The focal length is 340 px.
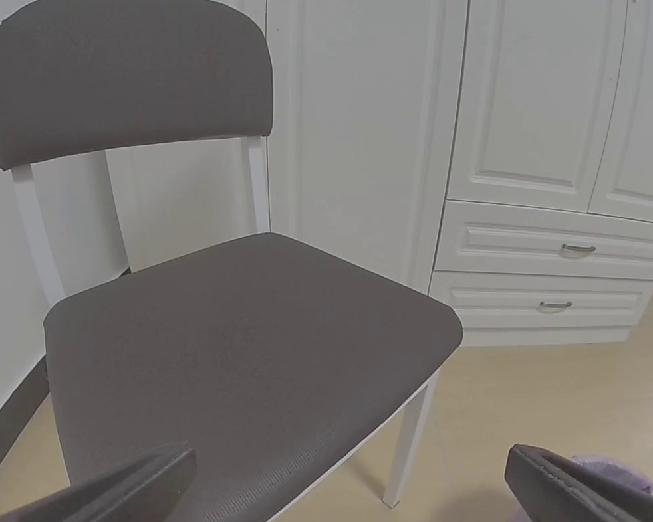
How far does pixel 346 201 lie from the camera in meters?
0.768

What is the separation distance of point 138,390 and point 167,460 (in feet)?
0.699

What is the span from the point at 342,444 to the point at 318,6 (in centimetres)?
72.7

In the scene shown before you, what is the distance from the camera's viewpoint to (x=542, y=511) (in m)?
0.063

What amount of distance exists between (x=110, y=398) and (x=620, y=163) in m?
1.079

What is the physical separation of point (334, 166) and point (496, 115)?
371 millimetres

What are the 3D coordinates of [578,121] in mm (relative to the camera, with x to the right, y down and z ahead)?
(575, -332, 651)

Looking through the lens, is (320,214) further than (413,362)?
Yes

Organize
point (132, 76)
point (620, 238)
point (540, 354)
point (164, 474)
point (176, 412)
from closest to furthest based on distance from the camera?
point (164, 474)
point (176, 412)
point (132, 76)
point (620, 238)
point (540, 354)

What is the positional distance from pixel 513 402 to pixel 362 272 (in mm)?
636

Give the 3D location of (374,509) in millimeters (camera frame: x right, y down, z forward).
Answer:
(85, 457, 539)

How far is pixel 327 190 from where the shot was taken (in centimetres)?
75.9

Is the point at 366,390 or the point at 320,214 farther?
the point at 320,214

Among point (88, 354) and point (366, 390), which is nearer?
point (366, 390)

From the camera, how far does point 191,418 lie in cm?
23.3

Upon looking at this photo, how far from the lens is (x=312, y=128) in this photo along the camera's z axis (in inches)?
27.57

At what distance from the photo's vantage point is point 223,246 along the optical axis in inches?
19.93

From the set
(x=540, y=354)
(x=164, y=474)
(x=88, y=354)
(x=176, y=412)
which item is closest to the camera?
(x=164, y=474)

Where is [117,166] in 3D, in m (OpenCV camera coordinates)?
(-0.492, -0.226, 0.733)

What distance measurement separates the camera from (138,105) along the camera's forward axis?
379mm

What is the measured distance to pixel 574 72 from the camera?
0.604 meters

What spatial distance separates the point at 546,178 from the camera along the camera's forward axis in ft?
2.354

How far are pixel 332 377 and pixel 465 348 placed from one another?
32.02 inches
